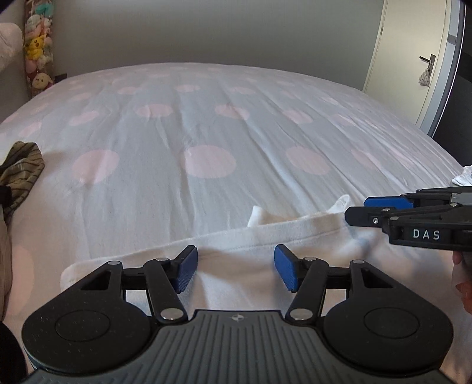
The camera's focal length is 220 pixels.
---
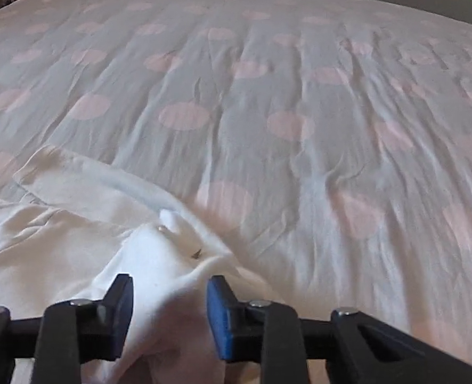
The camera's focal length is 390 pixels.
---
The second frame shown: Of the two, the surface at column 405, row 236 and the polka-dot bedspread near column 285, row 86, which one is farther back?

polka-dot bedspread near column 285, row 86

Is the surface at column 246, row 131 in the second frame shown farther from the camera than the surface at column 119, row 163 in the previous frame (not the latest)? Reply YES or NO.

YES

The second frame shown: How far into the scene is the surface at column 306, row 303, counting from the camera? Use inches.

13.5

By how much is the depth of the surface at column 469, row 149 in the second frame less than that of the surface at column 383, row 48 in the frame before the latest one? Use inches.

39.3

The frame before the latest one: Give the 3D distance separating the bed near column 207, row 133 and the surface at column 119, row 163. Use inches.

5.7

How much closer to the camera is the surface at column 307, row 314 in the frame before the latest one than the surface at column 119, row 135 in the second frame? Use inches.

17.9

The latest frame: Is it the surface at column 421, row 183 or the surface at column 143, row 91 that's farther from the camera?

surface at column 143, row 91

